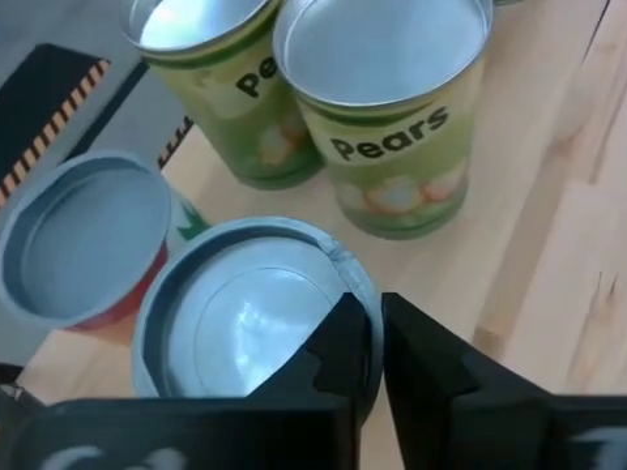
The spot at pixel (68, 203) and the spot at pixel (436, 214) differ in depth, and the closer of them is the spot at pixel (68, 203).
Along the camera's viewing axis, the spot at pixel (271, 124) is 18.2 cm out.
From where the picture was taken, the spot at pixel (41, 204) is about 15.6 cm away.
